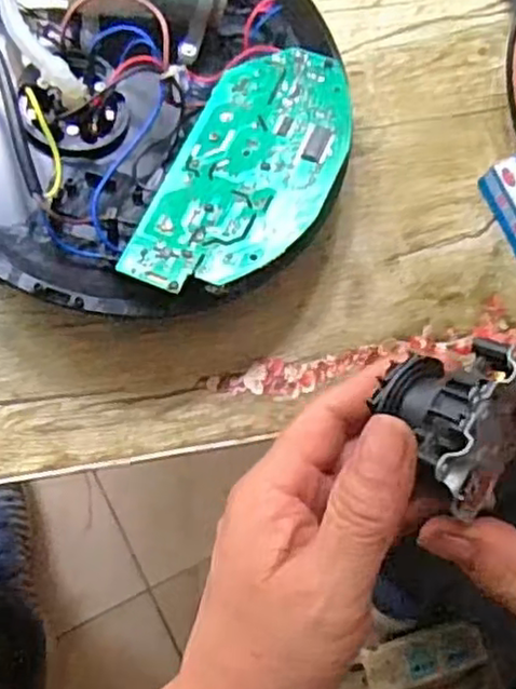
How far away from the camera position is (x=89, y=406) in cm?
36.2

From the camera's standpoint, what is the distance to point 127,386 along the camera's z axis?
366 mm

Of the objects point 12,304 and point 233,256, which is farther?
point 12,304

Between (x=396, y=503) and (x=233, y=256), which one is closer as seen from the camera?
(x=396, y=503)

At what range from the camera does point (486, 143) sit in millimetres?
415

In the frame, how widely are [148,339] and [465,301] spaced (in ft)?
0.552

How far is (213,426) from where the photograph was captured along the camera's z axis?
364 mm

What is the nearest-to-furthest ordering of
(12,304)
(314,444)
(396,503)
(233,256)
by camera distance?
(396,503) → (314,444) → (233,256) → (12,304)

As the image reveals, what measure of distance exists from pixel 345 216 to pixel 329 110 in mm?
59

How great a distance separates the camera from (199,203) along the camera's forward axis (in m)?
0.342

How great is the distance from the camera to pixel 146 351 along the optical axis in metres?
0.370

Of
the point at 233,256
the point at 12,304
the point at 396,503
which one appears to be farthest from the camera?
the point at 12,304

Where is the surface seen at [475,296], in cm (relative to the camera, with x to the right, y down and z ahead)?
(11.5, -2.5, 39.3)

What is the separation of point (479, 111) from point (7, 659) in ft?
1.510

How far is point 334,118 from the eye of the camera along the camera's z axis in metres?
0.359

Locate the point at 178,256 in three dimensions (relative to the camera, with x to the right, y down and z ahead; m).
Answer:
(-0.036, -0.040, 0.333)

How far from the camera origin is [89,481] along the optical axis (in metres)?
0.811

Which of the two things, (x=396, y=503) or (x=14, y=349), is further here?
(x=14, y=349)

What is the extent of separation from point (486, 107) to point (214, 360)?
210 millimetres

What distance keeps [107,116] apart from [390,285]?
17.0 cm

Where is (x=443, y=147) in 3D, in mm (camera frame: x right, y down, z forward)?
(102, -108, 413)

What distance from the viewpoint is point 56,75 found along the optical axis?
347 mm

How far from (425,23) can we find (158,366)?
250 mm
